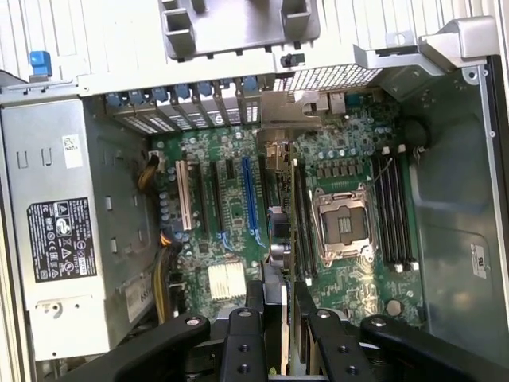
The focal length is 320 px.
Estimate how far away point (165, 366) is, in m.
0.10
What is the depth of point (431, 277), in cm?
38.0
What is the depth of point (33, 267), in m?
0.25
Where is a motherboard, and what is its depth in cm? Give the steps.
Pixel: (218, 196)
Endpoints: (165, 234), (411, 206)
Span in pixels = sqrt((411 - 165)^2 + (234 - 206)^2) = 248 px
True span: about 31.4 cm
Distance from the camera = focal length * true span / span in pixels = 320 * 31.4 / 248 = 40.5 cm
